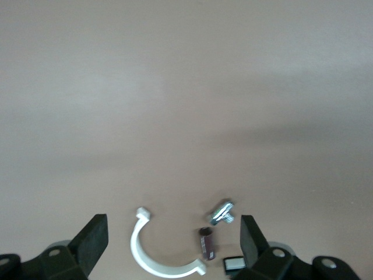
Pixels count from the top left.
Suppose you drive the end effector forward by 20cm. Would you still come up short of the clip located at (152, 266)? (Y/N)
Y

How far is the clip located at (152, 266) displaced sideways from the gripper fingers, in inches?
left 2.7in

